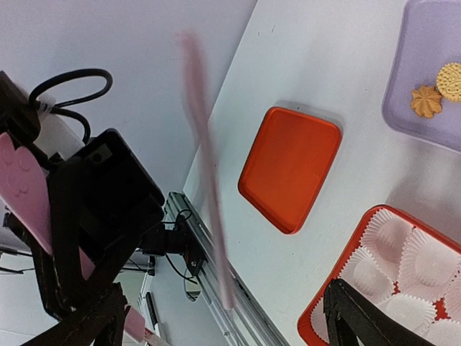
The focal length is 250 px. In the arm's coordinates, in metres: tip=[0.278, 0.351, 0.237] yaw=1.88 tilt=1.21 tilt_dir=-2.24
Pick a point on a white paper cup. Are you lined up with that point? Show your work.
White paper cup: at (386, 232)
Going straight down, the gripper lands at: (394, 269)
Error right in the image ~ -0.002 m
Error up in the image ~ 0.040 m
Image right, in the arm's axes = (cos(yaw), sin(yaw)) = (cos(1.88), sin(1.88)) = (-0.304, 0.953)
Image up, in the arm's axes = (-sin(yaw), cos(yaw)) = (-0.953, -0.304)
Move = error right * image right + error up * image up = -0.002 * (-0.304, 0.953) + 0.040 * (-0.953, -0.304) = (-0.038, -0.014) m
Goal = tip + move = (0.278, 0.351) + (-0.038, -0.014) = (0.240, 0.337) m
Distance to move = sqrt((-0.038)**2 + (-0.014)**2) = 0.040 m
Lined up (within 0.02 m)? 0.040 >= 0.02, so no
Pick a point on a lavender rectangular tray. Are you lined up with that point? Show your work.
Lavender rectangular tray: at (420, 60)
Going straight down, the gripper lands at: (394, 269)
Error right in the image ~ 0.110 m
Error up in the image ~ 0.228 m
Image right, in the arm's axes = (cos(yaw), sin(yaw)) = (cos(1.88), sin(1.88)) = (-0.304, 0.953)
Image up, in the arm's axes = (-sin(yaw), cos(yaw)) = (-0.953, -0.304)
Move = error right * image right + error up * image up = 0.110 * (-0.304, 0.953) + 0.228 * (-0.953, -0.304) = (-0.251, 0.036) m
Goal = tip + move = (0.278, 0.351) + (-0.251, 0.036) = (0.027, 0.387) m
Distance to move = sqrt((-0.251)**2 + 0.036**2) = 0.254 m
Lined up (within 0.02 m)? 0.254 >= 0.02, so no
